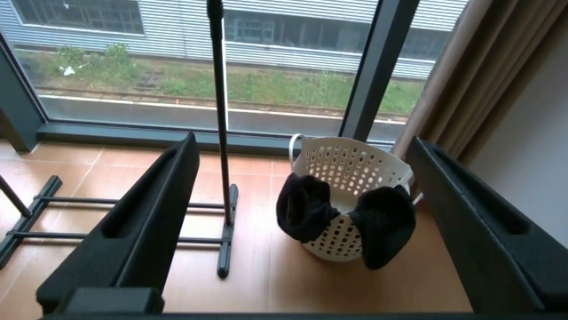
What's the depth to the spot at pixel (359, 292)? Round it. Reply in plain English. The distance from the camera to the spot at pixel (359, 292) is 83cm.
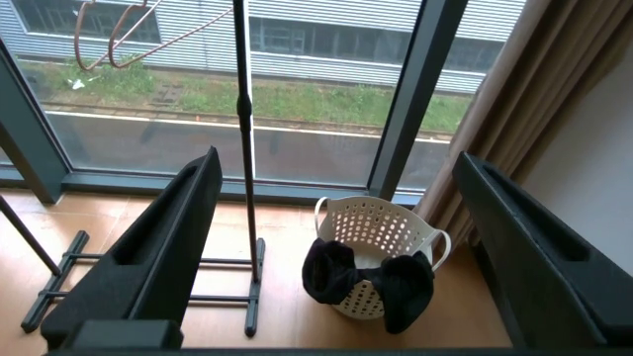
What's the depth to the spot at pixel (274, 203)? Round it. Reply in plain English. The distance from the camera to the spot at pixel (274, 203) is 116cm.
